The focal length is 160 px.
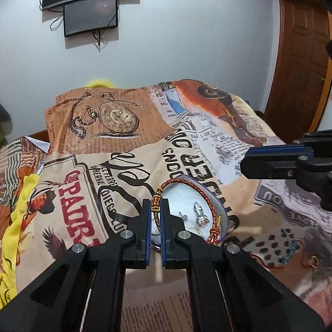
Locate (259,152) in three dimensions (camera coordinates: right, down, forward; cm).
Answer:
(6.9, -1.0, 10.1)

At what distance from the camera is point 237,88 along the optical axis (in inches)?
61.33

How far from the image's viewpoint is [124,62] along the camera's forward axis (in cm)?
102.0

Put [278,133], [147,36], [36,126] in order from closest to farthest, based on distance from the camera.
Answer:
[147,36] → [36,126] → [278,133]

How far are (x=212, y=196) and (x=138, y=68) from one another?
126.4 cm

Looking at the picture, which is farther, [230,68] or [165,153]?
[230,68]

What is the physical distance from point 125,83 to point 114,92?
0.753m

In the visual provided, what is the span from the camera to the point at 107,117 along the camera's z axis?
1.395 ft

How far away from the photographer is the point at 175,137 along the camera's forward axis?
1.054 ft

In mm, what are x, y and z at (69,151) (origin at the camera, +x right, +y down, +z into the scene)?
(-243, -36, 342)

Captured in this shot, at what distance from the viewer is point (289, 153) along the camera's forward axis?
0.262 feet

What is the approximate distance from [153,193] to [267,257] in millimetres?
175

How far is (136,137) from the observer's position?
44.1 centimetres

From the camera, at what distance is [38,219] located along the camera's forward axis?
159 millimetres

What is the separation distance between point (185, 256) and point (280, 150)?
0.092m

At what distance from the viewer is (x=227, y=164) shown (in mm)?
270

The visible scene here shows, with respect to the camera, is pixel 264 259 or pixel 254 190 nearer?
pixel 264 259

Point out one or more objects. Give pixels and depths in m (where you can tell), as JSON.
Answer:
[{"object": "small white tray", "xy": [181, 196], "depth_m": 0.199}, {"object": "bedspread", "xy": [95, 143], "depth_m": 0.374}, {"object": "blue bead strand", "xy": [291, 251]}, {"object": "gold hoop earring", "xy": [312, 262]}]
